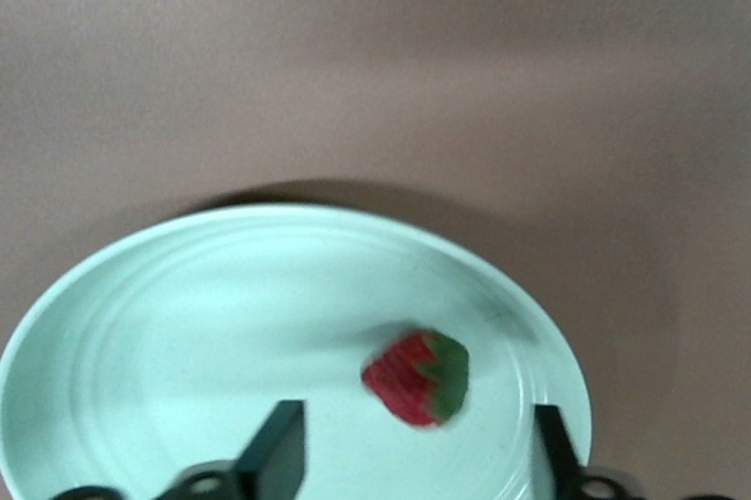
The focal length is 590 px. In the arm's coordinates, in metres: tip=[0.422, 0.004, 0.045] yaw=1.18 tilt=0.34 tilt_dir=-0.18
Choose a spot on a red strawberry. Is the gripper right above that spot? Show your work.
Red strawberry: pixel (417, 376)
Going straight down, the gripper lands at: (415, 388)
Offset right in the picture ≈ 0.001 m
Offset up in the picture ≈ 0.003 m
Picture right, in the arm's axes = (cos(yaw), sin(yaw)) = (cos(1.18), sin(1.18)) = (0.381, 0.925)
Picture up, in the arm's axes = (-sin(yaw), cos(yaw)) = (-0.925, 0.381)
Move = offset right × picture right + offset up × picture up = 0.001 × (0.381, 0.925) + 0.003 × (-0.925, 0.381) = (-0.002, 0.002) m
Goal = tip + move = (0.422, 0.004) + (-0.002, 0.002) = (0.420, 0.006) m
Distance to move = √((-0.002)² + 0.002²) = 0.003 m
Lined up (within 0.02 m)? 0.003 < 0.02, so yes
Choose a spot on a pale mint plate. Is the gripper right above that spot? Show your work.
Pale mint plate: pixel (143, 368)
Going straight down, the gripper lands at: (415, 388)
Offset right in the picture ≈ -0.095 m
Offset up in the picture ≈ -0.002 m
Picture right, in the arm's axes = (cos(yaw), sin(yaw)) = (cos(1.18), sin(1.18)) = (0.381, 0.925)
Picture up, in the arm's axes = (-sin(yaw), cos(yaw)) = (-0.925, 0.381)
Move = offset right × picture right + offset up × picture up = -0.095 × (0.381, 0.925) + (-0.002) × (-0.925, 0.381) = (-0.034, -0.089) m
Goal = tip + move = (0.422, 0.004) + (-0.034, -0.089) = (0.388, -0.085) m
Distance to move = √((-0.034)² + (-0.089)²) = 0.095 m
Lined up (within 0.02 m)? 0.095 ≥ 0.02, so no
